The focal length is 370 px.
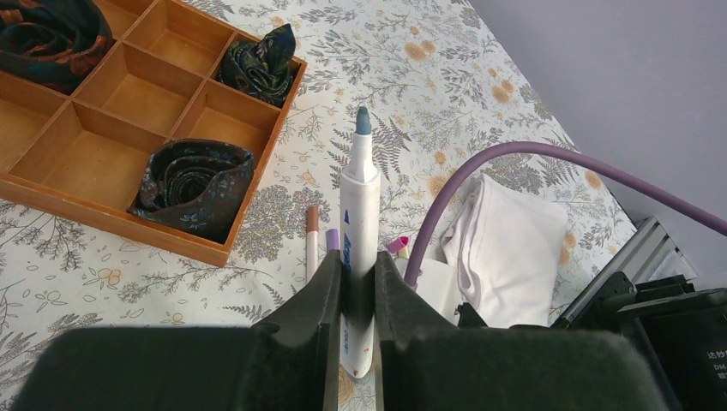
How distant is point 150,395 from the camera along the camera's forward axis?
0.100 feet

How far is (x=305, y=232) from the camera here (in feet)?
1.343

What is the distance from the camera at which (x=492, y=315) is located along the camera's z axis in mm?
441

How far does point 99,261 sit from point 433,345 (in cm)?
37.3

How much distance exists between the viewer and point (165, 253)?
1.123 ft

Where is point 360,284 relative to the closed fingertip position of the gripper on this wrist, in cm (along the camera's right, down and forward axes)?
(0.1, 0.6, -2.6)

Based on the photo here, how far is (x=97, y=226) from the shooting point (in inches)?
12.63

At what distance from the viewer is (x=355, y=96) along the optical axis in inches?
20.73

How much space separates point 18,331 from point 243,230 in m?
0.186

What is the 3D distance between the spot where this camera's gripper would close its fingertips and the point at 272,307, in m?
0.244

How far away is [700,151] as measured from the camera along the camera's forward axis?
0.630 meters

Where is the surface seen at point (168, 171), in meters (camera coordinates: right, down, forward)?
(-0.173, -0.032, 0.323)

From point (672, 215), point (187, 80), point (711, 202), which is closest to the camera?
point (187, 80)

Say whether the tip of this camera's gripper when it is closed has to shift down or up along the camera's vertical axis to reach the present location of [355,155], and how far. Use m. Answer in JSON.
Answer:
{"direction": "up", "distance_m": 0.035}

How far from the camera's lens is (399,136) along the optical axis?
1.738 feet

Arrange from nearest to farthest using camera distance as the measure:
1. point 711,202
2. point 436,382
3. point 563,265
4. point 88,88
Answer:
1. point 436,382
2. point 88,88
3. point 563,265
4. point 711,202

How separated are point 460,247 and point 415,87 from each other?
0.272 meters

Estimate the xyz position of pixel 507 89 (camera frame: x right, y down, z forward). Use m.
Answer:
(0.269, -0.226, 0.696)

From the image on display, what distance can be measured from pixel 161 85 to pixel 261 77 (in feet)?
0.375

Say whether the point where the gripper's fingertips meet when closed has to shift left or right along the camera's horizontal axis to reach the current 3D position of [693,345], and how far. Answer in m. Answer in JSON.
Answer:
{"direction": "right", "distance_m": 0.178}

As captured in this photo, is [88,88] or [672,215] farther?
[672,215]

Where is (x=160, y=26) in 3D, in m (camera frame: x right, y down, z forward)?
(-0.235, -0.210, 0.420)

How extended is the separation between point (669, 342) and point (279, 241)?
32.5cm

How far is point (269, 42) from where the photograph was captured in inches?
16.33

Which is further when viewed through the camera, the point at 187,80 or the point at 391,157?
the point at 391,157

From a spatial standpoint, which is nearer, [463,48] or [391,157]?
[391,157]

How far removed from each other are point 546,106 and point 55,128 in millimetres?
765
